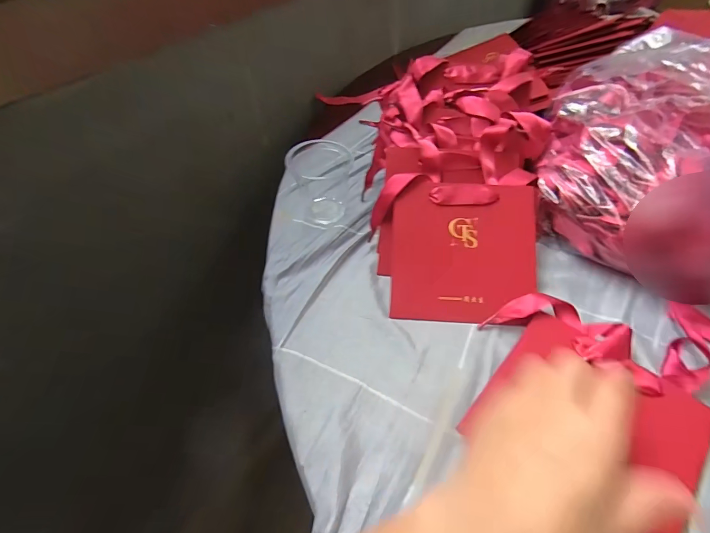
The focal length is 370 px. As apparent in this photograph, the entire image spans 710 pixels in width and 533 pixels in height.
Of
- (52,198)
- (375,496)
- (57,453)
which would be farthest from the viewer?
(57,453)

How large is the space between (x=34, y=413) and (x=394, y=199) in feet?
1.656

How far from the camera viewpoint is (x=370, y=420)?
11.49 inches

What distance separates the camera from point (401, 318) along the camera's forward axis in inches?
13.84

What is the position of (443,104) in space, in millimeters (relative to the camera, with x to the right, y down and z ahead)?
(105, -189, 421)

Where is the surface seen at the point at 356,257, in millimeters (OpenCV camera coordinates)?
(3, -10, 401)

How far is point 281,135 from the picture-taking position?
587 millimetres

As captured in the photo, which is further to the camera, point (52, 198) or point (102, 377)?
point (102, 377)

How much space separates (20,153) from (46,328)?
0.678 feet

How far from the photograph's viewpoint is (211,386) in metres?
0.868

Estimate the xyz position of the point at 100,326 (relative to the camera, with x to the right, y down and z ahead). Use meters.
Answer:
(-0.388, 0.091, 0.574)

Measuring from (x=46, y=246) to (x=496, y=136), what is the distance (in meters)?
0.519

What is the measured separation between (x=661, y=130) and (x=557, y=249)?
14.8 cm

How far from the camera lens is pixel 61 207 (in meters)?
0.462

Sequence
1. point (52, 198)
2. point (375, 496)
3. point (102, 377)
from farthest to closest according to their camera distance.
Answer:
point (102, 377)
point (52, 198)
point (375, 496)

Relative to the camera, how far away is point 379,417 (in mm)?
293

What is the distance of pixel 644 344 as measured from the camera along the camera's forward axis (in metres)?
0.327

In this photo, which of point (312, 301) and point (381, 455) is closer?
point (381, 455)

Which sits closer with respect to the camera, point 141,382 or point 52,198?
point 52,198

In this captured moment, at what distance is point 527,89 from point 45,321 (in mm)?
640

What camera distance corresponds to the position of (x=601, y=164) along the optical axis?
349 mm

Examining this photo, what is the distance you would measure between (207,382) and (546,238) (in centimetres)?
77.4

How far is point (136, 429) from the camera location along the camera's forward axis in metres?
0.686
